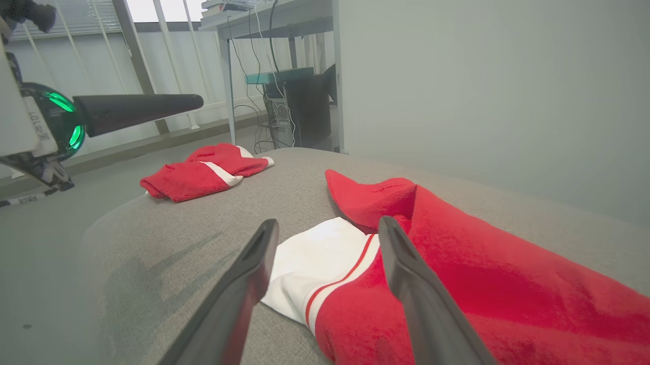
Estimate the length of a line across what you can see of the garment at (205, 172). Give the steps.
True span ≈ 21.1 cm
Endpoints: (154, 197), (248, 151)
Apparent span = sqrt((248 - 154)^2 + (197 - 151)^2) = 105 px
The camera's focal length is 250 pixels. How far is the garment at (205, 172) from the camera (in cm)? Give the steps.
Distance from the camera = focal length * true span / apparent span = 250 * 21.1 / 105 = 50.2 cm
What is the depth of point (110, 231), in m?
0.370
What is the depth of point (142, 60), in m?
1.911
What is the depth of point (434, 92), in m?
0.653
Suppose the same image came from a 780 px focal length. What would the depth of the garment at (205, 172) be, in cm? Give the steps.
Distance from the camera = focal length * true span / apparent span = 780 * 21.1 / 105 = 156.7 cm
